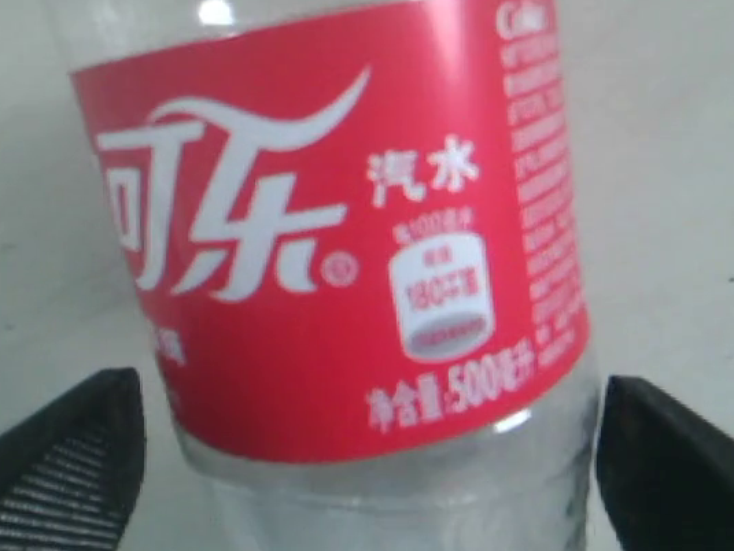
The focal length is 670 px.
Can you tell me whether the cola bottle at x=334, y=244 or the spot at pixel x=21, y=182 is closer to the camera?
The cola bottle at x=334, y=244
Where along the depth axis is the spot at pixel x=391, y=376, counting from the camera? Roughly is fine. Spell it out.
Seven centimetres
How far is the spot at pixel x=67, y=542 away from the cola bottle at x=334, y=244? Roughly is fine. Spell it out.
Six centimetres
Depth check: which is nearer the camera, the spot at pixel x=454, y=14 or the spot at pixel x=279, y=481?
The spot at pixel x=454, y=14
The spot at pixel x=80, y=272 and the spot at pixel x=279, y=481: distance? Roughly is fine. Spell it out.
Eight centimetres
Could you estimate how far the spot at pixel x=506, y=44 is from the camera? Roughly is fine. Spell it out.
Seven centimetres
